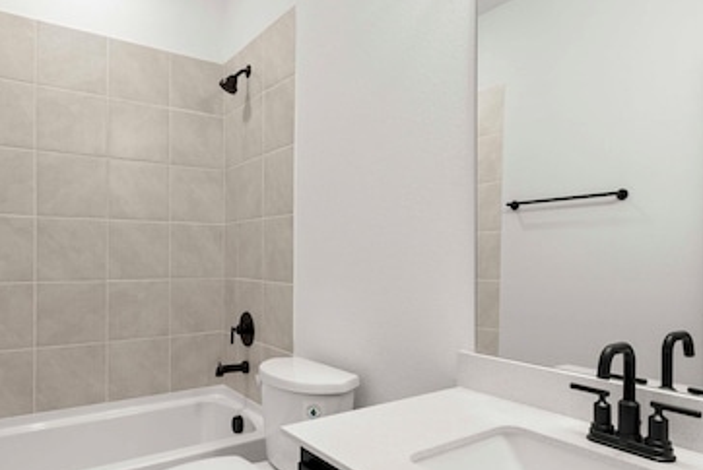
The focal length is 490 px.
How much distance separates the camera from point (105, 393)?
2.18m

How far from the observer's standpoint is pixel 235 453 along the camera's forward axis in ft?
5.92

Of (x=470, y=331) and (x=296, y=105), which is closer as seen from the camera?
(x=470, y=331)

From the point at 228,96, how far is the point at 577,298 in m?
2.06

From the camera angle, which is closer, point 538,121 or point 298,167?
point 538,121

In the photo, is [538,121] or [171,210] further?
[171,210]

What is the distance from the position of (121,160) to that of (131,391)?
3.58 ft

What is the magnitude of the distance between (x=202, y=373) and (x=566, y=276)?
195cm

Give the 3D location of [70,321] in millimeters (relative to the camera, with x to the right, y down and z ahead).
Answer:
(-1250, 390, 2116)

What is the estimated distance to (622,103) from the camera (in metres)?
1.03

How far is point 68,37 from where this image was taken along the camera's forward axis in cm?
215

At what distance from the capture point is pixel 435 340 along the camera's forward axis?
1.37 metres

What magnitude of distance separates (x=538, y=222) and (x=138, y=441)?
6.63 feet

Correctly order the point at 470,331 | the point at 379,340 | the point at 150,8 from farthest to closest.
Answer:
the point at 150,8, the point at 379,340, the point at 470,331

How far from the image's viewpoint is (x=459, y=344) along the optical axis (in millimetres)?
1298

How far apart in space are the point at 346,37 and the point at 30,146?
1.42 metres

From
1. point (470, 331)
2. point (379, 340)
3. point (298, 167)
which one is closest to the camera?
point (470, 331)

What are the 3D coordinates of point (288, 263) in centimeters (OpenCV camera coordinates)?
(-27, 12, 203)

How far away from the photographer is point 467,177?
1298 millimetres

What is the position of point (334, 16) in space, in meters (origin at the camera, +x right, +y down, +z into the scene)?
(-0.06, -0.78, 1.78)

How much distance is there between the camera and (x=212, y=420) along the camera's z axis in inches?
91.5

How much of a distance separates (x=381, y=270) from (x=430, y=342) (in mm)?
290

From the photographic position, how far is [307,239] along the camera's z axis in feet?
6.26
